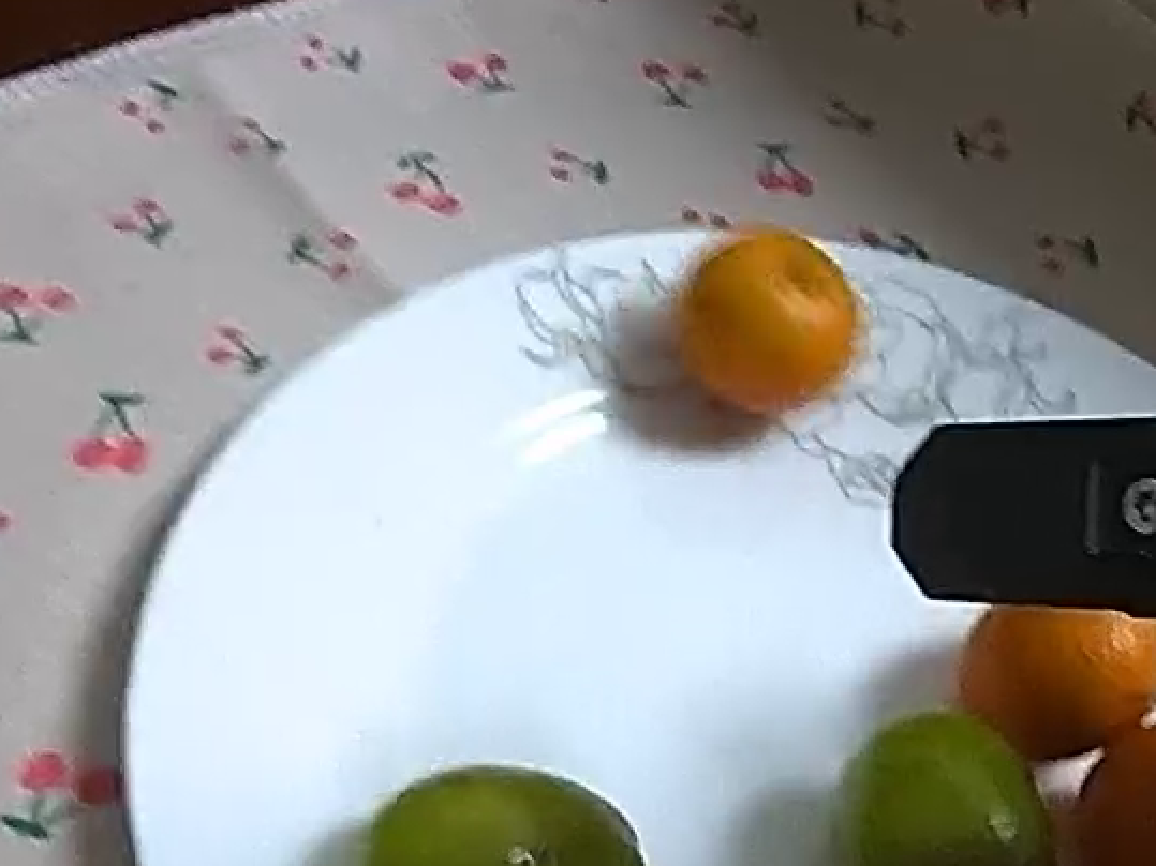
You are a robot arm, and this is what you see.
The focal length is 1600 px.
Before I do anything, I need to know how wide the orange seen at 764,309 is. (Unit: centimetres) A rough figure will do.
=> 3 centimetres
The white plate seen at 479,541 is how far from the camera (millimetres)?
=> 247 millimetres
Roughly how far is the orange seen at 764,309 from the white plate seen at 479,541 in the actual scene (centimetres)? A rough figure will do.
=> 6 centimetres
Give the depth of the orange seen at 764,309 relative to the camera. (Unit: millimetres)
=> 252 millimetres
